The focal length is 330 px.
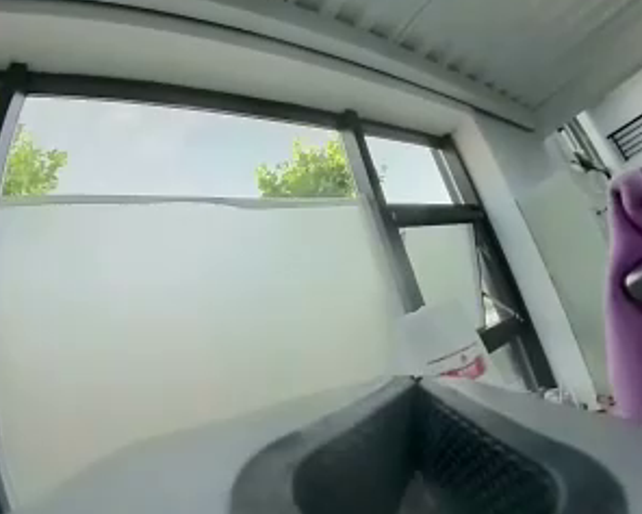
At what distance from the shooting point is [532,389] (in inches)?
74.42

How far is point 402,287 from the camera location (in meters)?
1.613

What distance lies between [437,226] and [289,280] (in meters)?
1.056

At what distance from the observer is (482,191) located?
2.135m

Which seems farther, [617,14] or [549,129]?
[549,129]

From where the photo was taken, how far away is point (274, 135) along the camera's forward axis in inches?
67.94

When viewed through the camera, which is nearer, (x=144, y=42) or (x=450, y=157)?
(x=144, y=42)

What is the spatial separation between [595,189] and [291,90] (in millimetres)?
2065

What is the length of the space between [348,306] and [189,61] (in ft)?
4.384

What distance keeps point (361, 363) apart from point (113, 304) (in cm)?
99.5

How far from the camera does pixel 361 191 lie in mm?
1793

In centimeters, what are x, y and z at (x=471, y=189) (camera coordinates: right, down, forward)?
(110.3, -49.1, 219.5)

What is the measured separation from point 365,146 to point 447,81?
2.730 feet

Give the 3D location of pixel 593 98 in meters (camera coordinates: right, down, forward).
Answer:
(2.492, -1.474, 2.126)

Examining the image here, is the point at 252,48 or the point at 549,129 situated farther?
the point at 549,129

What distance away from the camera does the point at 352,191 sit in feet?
5.977

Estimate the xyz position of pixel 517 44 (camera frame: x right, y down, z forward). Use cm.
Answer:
(140.0, -160.1, 181.8)

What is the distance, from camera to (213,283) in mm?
1311

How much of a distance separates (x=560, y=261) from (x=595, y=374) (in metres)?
0.785

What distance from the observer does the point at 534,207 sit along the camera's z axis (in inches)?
70.67

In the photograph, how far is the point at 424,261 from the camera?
6.101ft

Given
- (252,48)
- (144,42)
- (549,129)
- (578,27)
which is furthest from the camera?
(549,129)

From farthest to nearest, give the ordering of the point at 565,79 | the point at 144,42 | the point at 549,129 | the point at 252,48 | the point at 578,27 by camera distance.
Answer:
1. the point at 549,129
2. the point at 565,79
3. the point at 578,27
4. the point at 252,48
5. the point at 144,42
